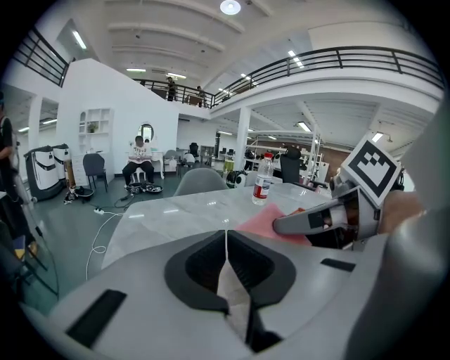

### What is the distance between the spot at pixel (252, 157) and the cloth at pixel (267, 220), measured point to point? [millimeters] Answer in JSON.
{"value_mm": 3283}

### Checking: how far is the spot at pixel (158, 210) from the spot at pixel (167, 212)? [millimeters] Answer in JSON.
{"value_mm": 35}

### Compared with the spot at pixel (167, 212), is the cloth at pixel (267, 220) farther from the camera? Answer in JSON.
{"value": false}

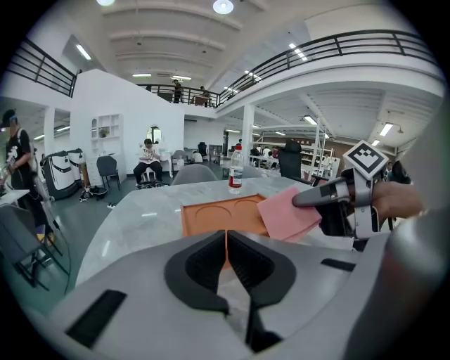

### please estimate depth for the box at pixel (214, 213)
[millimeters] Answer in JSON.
{"value_mm": 242}

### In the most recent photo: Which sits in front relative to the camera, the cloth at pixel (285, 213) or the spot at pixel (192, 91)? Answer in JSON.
{"value": "cloth at pixel (285, 213)"}

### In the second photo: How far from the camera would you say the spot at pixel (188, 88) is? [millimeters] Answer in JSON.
{"value_mm": 3575}

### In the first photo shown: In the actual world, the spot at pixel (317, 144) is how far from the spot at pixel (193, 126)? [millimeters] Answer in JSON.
{"value_mm": 4846}

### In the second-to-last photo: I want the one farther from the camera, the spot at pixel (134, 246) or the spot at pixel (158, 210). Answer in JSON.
{"value": "spot at pixel (158, 210)"}

